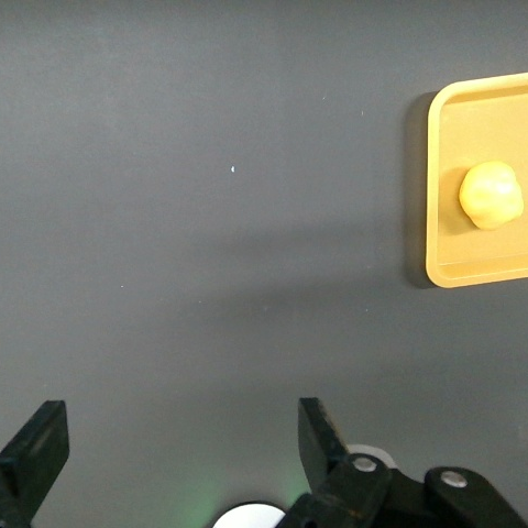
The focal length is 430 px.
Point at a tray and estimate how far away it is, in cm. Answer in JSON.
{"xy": [495, 118], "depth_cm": 54.4}
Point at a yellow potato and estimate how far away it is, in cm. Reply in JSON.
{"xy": [490, 191], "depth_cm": 52.3}
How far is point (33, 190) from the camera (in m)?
0.552
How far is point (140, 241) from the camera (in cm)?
57.7
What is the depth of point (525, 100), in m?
0.539
